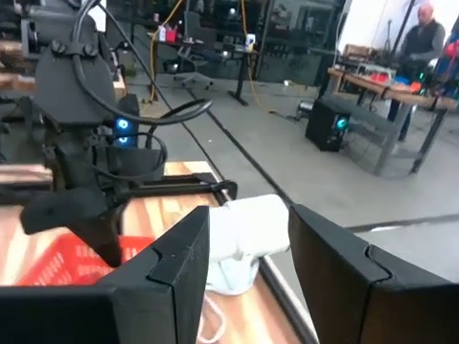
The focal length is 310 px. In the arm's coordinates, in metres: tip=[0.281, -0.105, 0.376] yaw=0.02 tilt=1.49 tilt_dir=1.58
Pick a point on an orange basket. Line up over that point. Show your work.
Orange basket: pixel (69, 265)
Spot straight below the gripper: below the image
Gap right in the image ≈ -0.162 m
Gap up in the image ≈ 0.178 m
Image right, in the arm's axes = (cos(yaw), sin(yaw)) = (cos(0.02), sin(0.02)) = (1.000, 0.020)
Image up, in the arm's axes = (-sin(yaw), cos(yaw)) = (-0.020, 1.000)
Move = gap right · image right + gap up · image up = -0.162 · (1.000, 0.020) + 0.178 · (-0.020, 1.000) = (-0.166, 0.175) m
Target = tip + move = (0.281, -0.105) + (-0.166, 0.175) = (0.115, 0.070) m
Distance to move = √((-0.166)² + 0.175²) = 0.241 m
Lined up to begin with (within 0.02 m)? 0.241 ≥ 0.02, so no
